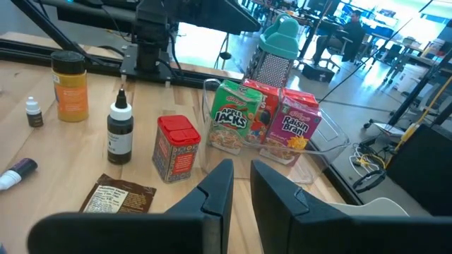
Prompt: What movement along the gripper's own three axes takes its tips to the grater @ x=275, y=55? A rough figure will do. Reply in plain English.
Response: To get to the grater @ x=275, y=55: 94 mm to the right, 31 mm up and 391 mm forward.

Prompt: Could you work out how far sideways the hand must move to line up with the white lid @ x=120, y=113? A rough figure will do. Reply in plain English.
Response: Around 148 mm to the left.

Prompt: Quick one: depth of the white lid @ x=120, y=113? A rough figure will do. Reply in plain English.
Response: The camera is 302 mm from the white lid @ x=120, y=113.

